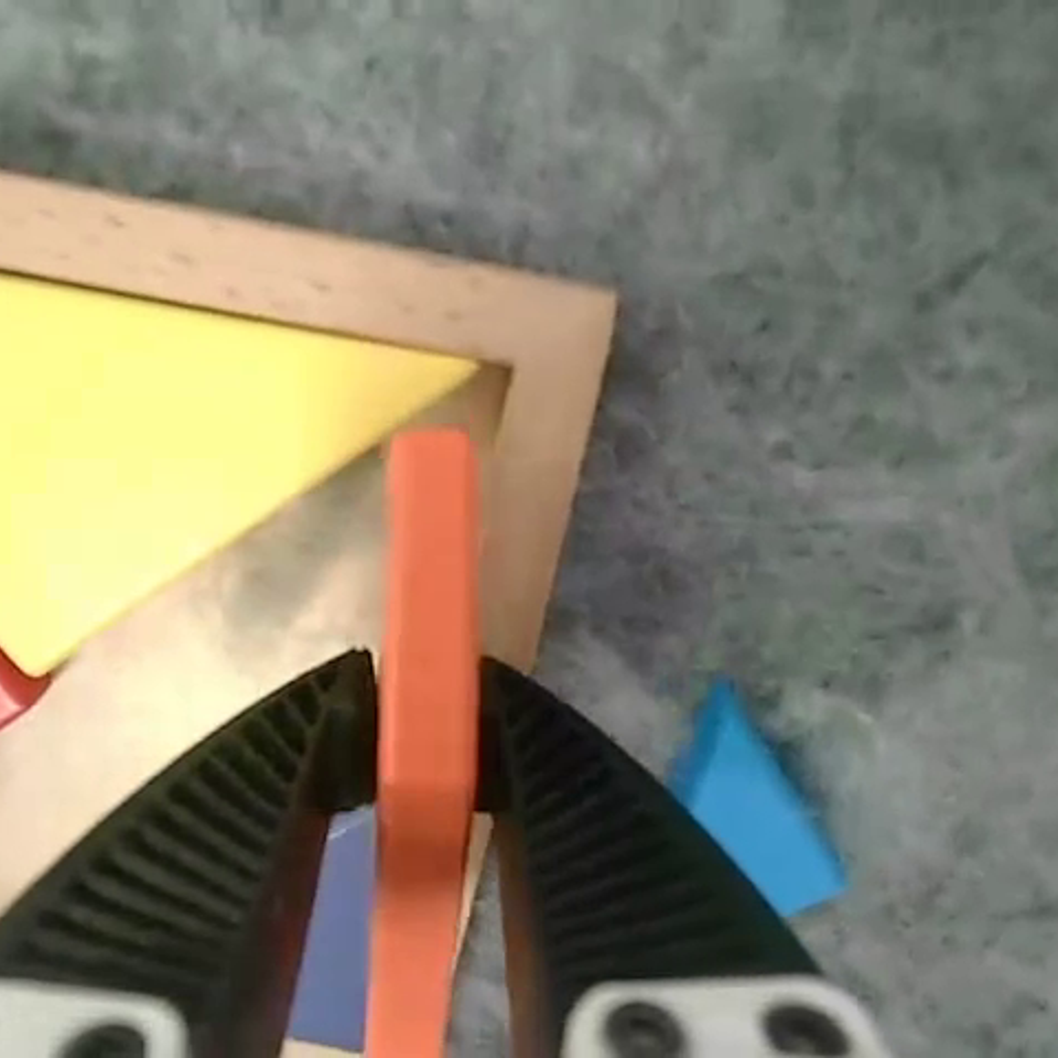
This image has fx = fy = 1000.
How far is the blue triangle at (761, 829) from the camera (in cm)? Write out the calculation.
Actual span: about 2.9 cm
Opposite edges: (692, 721), (811, 907)
Span in pixels = sqrt((811 - 692)^2 + (907 - 721)^2) = 221 px
Distance = focal length * actual span / span in pixels = 1000 * 2.9 / 221 = 13.1 cm
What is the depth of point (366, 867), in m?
0.139
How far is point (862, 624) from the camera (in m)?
0.130
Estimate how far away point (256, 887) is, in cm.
8.9
